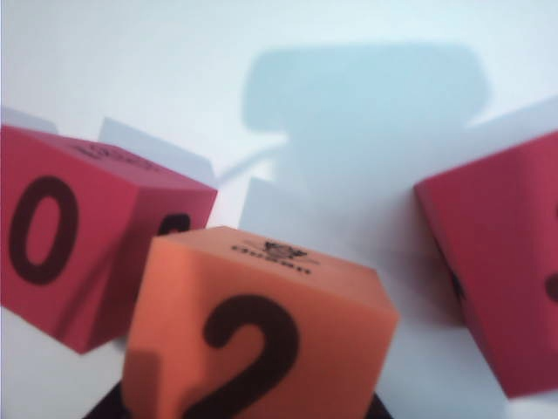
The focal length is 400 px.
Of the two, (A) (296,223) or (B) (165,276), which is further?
(A) (296,223)

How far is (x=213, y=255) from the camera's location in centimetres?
8.0

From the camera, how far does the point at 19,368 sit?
18.0 cm

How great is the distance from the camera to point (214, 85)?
0.499 ft

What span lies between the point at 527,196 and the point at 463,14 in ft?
0.254

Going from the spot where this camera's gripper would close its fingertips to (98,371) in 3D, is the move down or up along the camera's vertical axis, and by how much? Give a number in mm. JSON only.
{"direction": "down", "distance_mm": 32}

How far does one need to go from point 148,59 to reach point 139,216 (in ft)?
0.257

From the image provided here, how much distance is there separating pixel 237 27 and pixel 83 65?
0.070m

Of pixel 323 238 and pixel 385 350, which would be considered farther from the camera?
pixel 323 238

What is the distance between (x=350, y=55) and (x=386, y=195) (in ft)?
0.164

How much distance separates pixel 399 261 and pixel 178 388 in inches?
3.31

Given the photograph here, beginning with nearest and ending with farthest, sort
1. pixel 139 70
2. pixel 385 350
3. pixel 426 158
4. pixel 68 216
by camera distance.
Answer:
pixel 385 350, pixel 68 216, pixel 426 158, pixel 139 70

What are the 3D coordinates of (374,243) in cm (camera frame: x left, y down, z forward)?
(-3.1, 1.2, 13.8)

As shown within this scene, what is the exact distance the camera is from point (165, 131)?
158 millimetres

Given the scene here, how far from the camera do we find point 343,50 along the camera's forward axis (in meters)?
0.139

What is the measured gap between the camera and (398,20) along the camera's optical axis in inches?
5.27

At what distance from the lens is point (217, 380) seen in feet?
0.262

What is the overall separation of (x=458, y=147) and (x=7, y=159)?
138mm

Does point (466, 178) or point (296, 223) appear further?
point (296, 223)

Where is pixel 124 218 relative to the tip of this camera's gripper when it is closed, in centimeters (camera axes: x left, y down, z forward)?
(3.4, -3.4, 1.2)

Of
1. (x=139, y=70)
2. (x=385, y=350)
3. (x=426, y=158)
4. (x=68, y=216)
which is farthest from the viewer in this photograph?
(x=139, y=70)

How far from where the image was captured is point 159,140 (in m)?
0.159

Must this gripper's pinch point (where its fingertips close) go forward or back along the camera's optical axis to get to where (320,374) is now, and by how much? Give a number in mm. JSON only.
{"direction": "back", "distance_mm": 18}

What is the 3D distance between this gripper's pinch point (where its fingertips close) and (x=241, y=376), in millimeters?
17

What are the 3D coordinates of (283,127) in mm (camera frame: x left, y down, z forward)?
(0, -30, 145)

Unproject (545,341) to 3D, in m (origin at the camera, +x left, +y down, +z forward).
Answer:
(-0.053, 0.027, 0.080)

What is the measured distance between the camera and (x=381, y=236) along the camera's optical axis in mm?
137
